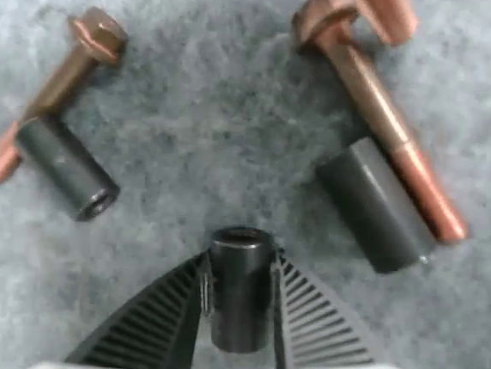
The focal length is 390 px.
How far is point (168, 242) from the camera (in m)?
0.136
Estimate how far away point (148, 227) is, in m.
0.137
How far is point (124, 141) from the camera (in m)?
0.138
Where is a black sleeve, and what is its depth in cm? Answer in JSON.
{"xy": [239, 309], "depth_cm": 11.7}
